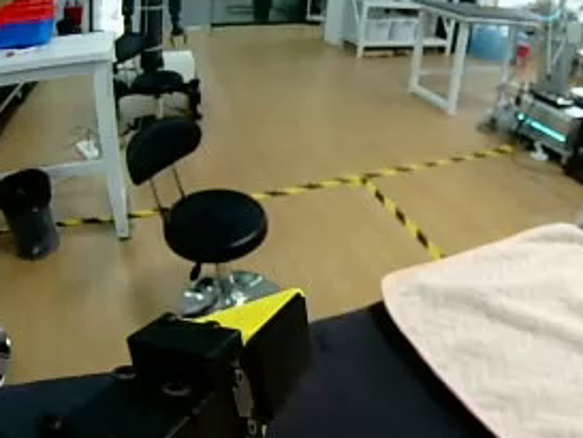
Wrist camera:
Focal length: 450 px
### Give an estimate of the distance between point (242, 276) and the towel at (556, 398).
3.9 feet

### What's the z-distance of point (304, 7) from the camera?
13.9 feet

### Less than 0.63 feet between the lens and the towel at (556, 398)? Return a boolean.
False

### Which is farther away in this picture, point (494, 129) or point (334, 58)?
Point (334, 58)

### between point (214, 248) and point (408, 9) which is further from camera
Point (408, 9)

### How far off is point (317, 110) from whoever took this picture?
8.9 feet

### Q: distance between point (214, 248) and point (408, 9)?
10.7 feet

